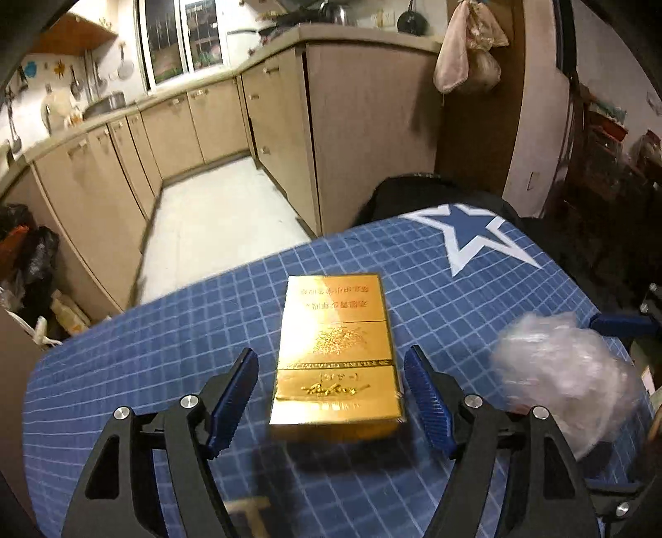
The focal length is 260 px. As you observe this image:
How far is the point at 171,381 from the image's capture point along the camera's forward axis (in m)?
0.13

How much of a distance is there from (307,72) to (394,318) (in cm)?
66.9

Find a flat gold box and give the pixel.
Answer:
(337,352)

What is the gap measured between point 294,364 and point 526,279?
0.625 feet

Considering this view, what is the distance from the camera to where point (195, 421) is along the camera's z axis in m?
0.06

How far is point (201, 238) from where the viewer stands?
1144 millimetres

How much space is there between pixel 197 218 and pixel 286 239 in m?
0.63

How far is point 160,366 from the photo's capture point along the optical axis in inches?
5.34

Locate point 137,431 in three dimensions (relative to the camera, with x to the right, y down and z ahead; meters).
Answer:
(-0.063, 0.049, 0.053)

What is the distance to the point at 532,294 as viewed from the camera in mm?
153

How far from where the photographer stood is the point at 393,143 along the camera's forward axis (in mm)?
739

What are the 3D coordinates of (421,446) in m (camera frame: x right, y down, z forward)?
(0.044, 0.081, 0.099)

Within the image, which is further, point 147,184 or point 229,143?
point 229,143

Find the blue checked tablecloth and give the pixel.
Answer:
[124, 373]

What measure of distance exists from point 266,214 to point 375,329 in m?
1.21

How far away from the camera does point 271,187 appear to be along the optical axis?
1.42 meters

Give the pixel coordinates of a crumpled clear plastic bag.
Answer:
(567, 373)

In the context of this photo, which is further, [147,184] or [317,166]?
[147,184]

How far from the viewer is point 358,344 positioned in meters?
0.11

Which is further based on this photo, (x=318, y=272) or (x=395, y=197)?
(x=395, y=197)
